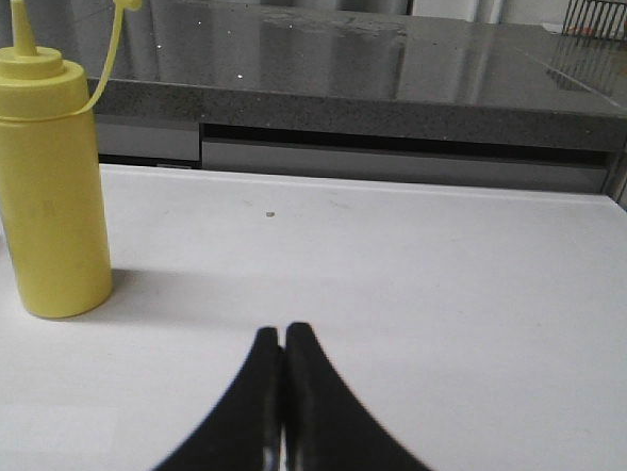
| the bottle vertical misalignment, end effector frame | 3 cm up |
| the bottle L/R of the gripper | Left |
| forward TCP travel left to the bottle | 20 cm |
